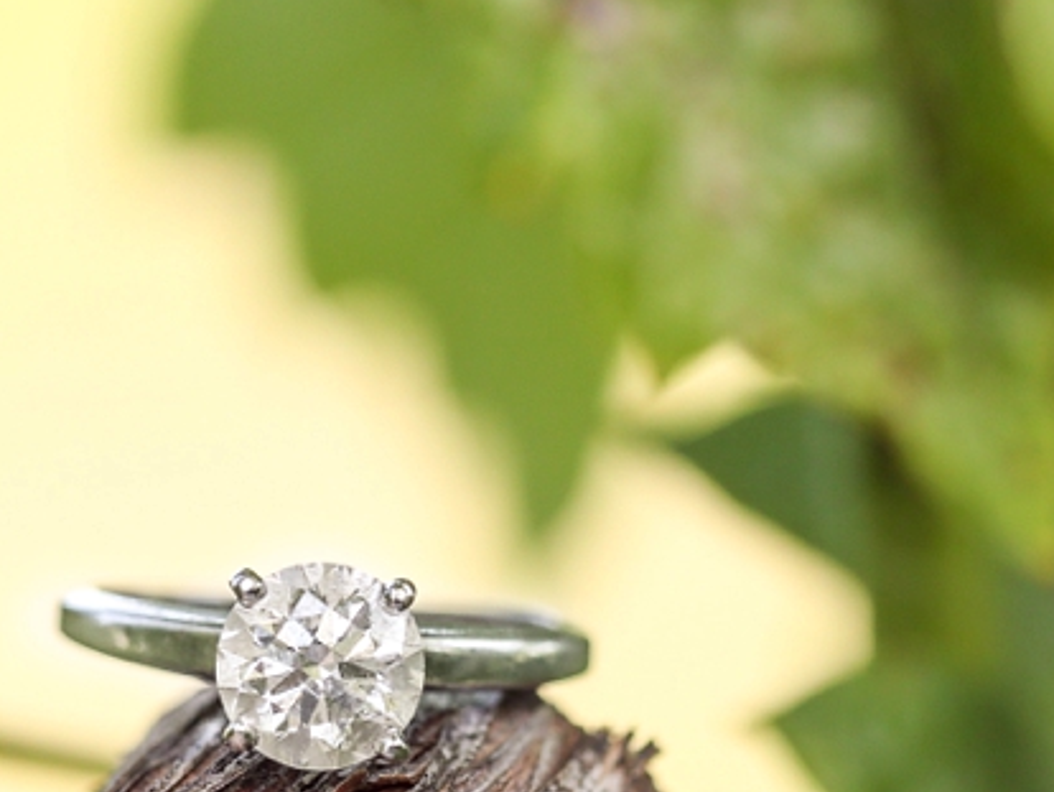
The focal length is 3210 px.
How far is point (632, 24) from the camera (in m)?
0.13
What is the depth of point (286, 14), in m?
0.22
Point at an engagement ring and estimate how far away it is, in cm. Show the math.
Pixel: (324, 655)
Edges: (70, 637), (581, 668)
Size in the image = √((581 − 70)² + (668 − 637)²) = 512 px
Physical size ≈ 1.9 cm
Distance from the camera = focal length × physical size / size in the image = 3210 × 1.9 / 512 = 11.9 cm
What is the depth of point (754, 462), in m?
0.17
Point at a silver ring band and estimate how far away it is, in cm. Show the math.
Pixel: (439, 627)
Edges: (59, 622), (584, 653)
Size in the image = √((584 − 59)² + (653 − 622)²) = 526 px
Physical size ≈ 2.1 cm
Distance from the camera = focal length × physical size / size in the image = 3210 × 2.1 / 526 = 12.8 cm
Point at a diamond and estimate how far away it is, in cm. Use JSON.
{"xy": [319, 668], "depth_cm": 11.5}
